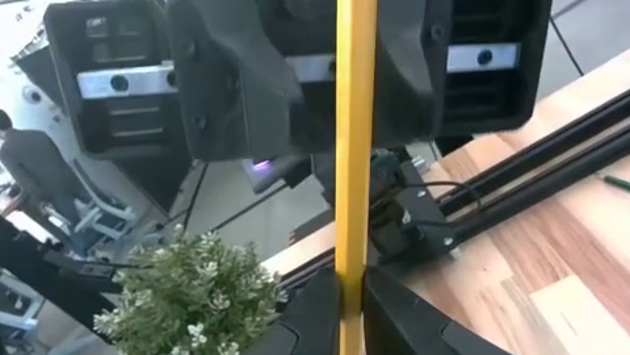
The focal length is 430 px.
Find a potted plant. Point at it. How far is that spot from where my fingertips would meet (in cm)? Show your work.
Where the fingertips would meet: pixel (349, 281), depth ≈ 10.9 cm
Potted plant: pixel (192, 316), depth ≈ 38.9 cm
Forward = object depth − fingertip depth = 38.9 − 10.9 = 28.0 cm
Right of the fingertips ≈ -11.8 cm
Down from the fingertips ≈ 8.0 cm
Total distance = √(forward² + right² + down²) = √(28.0² + (-11.8)² + 8.0²) = 31.4 cm
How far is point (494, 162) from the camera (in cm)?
54.5
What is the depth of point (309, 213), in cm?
247.8
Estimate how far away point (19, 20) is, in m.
3.66
